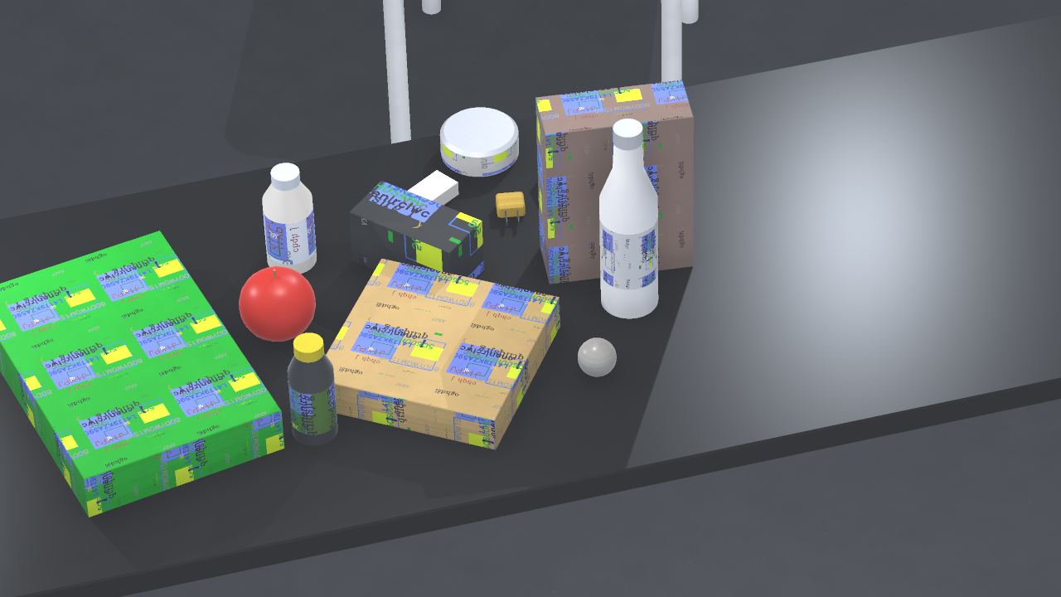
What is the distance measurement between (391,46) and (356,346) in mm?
1544

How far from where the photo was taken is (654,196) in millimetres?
4330

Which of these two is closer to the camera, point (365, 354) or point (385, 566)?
point (365, 354)

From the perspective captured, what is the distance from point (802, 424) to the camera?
4283mm

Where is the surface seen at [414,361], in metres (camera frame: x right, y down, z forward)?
(-0.118, 0.064, 4.304)

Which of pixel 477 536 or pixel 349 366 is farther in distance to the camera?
pixel 477 536

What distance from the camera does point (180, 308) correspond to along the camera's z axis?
4.358m

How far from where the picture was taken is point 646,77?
241.44 inches

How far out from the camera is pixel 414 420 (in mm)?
4278

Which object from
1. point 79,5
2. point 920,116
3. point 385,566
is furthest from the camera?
point 79,5

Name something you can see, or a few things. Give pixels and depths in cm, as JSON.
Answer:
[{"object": "bottle", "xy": [288, 220], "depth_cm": 442.3}]

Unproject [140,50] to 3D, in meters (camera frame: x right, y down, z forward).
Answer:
(-0.571, -0.362, 6.207)

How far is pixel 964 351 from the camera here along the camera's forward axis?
4.358m

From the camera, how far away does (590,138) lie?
4.330 metres

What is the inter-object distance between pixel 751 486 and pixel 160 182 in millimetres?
1028

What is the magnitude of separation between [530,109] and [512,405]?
6.020ft

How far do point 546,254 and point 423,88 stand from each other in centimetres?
171.2

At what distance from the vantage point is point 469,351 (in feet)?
14.153
